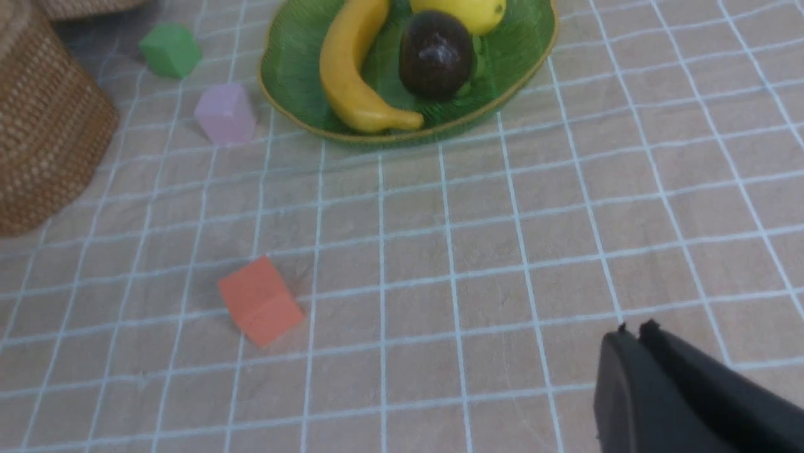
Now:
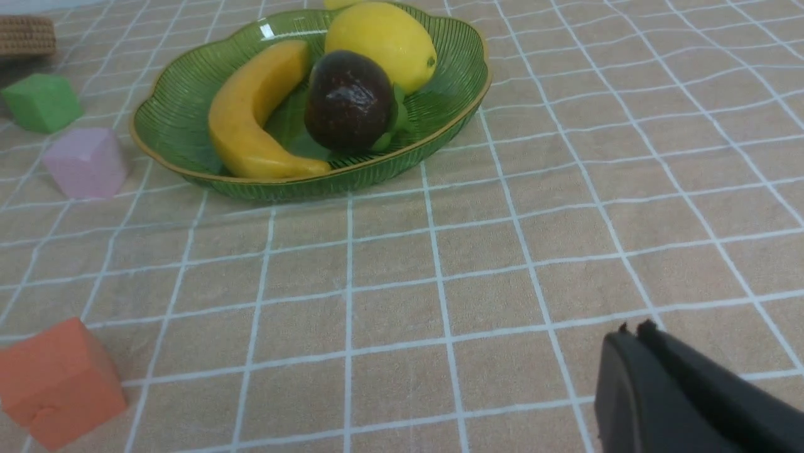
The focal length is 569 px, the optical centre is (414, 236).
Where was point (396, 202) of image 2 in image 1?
[478, 147]
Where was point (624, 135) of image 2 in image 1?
[674, 76]
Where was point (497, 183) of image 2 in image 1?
[561, 127]
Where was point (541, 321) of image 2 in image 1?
[596, 251]
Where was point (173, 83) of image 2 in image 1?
[278, 35]
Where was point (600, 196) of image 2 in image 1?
[648, 140]
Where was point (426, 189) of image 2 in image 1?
[501, 133]
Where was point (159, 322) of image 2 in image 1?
[312, 252]
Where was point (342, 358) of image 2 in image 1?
[448, 281]
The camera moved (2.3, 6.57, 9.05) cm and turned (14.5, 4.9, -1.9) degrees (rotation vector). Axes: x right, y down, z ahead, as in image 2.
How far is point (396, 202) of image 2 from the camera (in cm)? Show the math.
Same point in image 1: (478, 147)
Lens distortion: small
With the camera's turn undone = (478, 147) rotated by (-14.5, -4.9, 1.9) degrees = (429, 293)
Disparity in y = 293 - 202 = 91 px
Pixels from centre = 293 - 236 = 57 px
Depth = (focal length · move down - pixels from centre · move ahead) / disparity = (569 · 6.57 - 57 · 9.05) / 91 = (3738.33 - 515.85) / 91 = 3222.48 / 91 = 35.4 cm
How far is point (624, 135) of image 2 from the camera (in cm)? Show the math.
Same point in image 1: (674, 76)
Lens distortion: small
With the camera's turn undone = (674, 76) rotated by (-14.5, -4.9, 1.9) degrees = (612, 234)
Disparity in y = 234 - 135 = 99 px
Pixels from centre = 234 - 236 = -2 px
Depth = (focal length · move down - pixels from centre · move ahead) / disparity = (569 · 6.57 - (-2) · 9.05) / 99 = (3738.33 - (-18.1)) / 99 = 3756.43 / 99 = 37.9 cm
